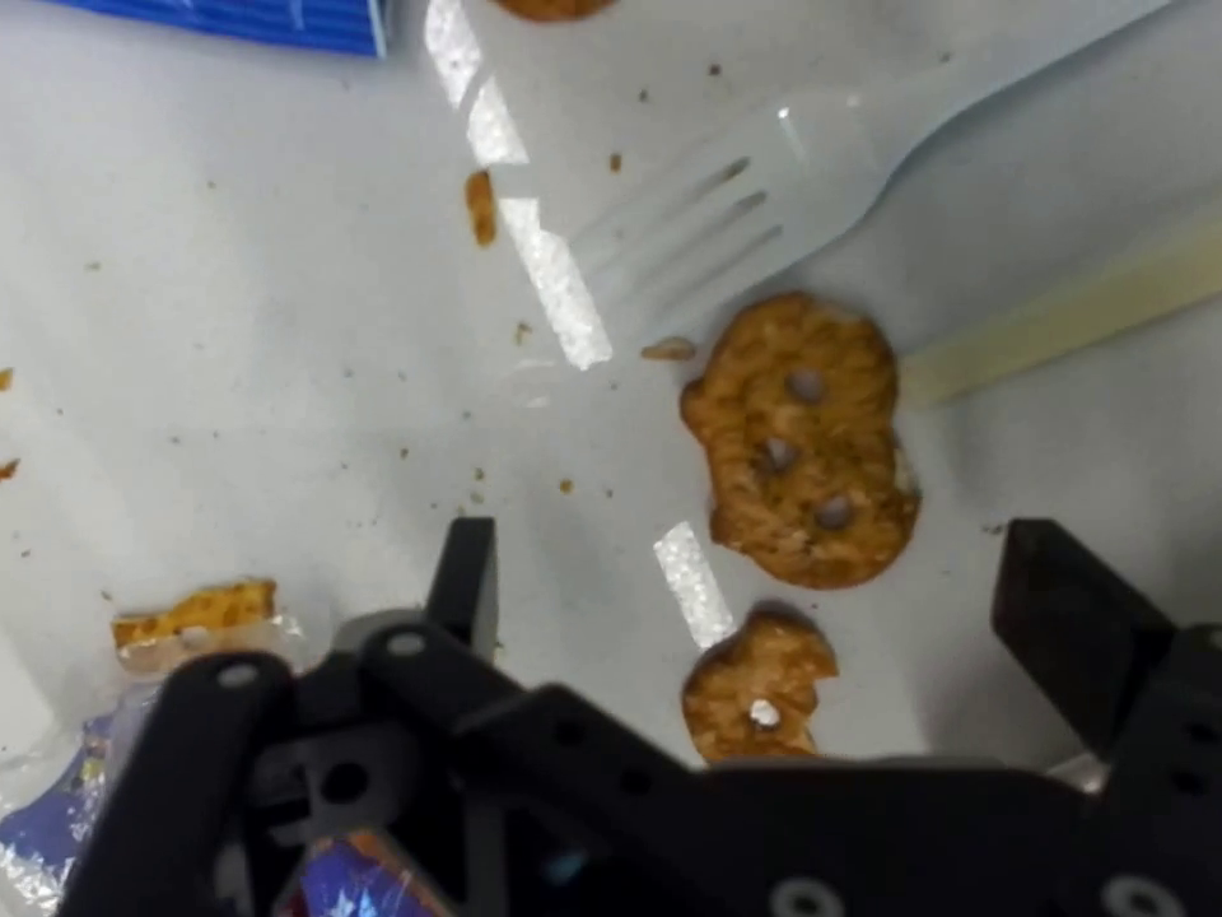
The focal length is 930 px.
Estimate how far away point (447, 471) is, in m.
0.192
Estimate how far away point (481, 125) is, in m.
0.173
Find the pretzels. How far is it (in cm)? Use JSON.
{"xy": [764, 508], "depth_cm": 18.5}
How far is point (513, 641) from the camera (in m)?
0.202
